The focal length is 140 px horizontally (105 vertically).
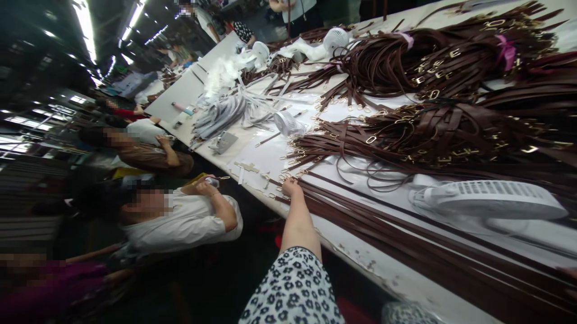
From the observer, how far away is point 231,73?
1575mm

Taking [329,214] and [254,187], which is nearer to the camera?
[329,214]

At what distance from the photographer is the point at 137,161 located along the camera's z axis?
4.164 feet

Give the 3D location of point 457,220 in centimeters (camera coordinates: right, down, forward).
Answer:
(48.3, 22.8, 42.3)

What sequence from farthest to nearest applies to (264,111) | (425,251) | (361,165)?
(264,111)
(361,165)
(425,251)

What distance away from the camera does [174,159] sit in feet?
4.33

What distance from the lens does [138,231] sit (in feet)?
1.87

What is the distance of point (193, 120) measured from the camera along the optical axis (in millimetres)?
1749

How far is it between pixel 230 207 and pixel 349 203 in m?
0.59

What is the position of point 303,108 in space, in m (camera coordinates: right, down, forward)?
(0.063, -0.491, 0.954)

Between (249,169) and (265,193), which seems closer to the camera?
(265,193)

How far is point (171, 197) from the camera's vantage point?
734 mm

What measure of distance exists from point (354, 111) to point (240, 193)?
1.17 metres

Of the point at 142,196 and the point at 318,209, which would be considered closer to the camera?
the point at 318,209

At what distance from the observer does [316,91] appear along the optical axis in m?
0.98

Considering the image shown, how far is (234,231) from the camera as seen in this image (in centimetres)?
87.4

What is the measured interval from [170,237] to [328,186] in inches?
27.80

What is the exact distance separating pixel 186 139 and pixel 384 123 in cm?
186.7

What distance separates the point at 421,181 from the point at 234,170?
95.1cm

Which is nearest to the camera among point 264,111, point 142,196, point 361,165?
point 361,165

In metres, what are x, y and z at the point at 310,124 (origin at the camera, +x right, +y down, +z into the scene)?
(0.100, -0.308, 0.851)

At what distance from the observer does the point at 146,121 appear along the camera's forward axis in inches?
89.22

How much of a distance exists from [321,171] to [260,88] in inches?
50.49
